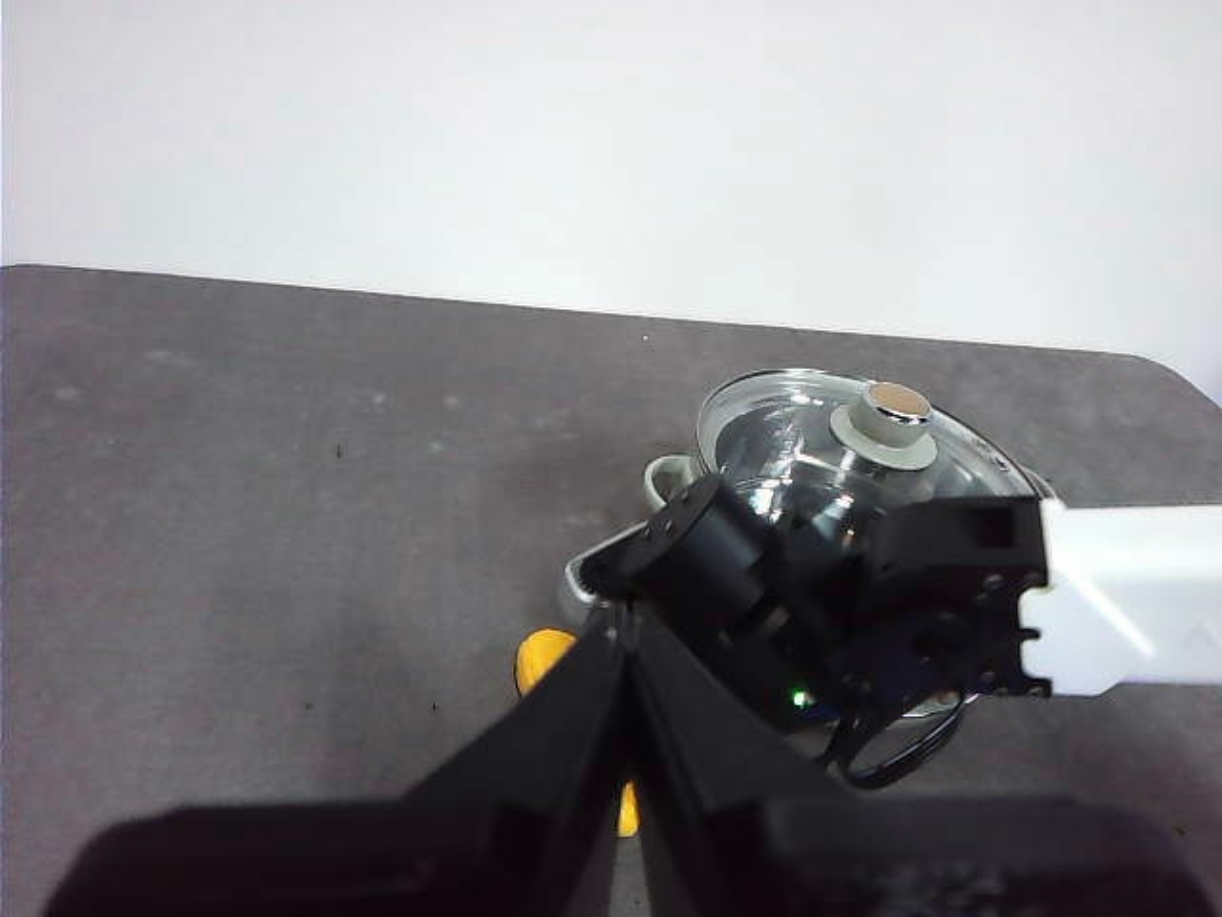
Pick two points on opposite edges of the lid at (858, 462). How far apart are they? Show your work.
True size ≈ 23.1 cm
Edge pixels: (697, 436), (1035, 491)
Size in the image = √((1035 - 697)² + (491 - 436)²) = 342 px
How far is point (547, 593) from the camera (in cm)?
61.8
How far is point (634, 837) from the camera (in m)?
0.485
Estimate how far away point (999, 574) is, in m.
0.316
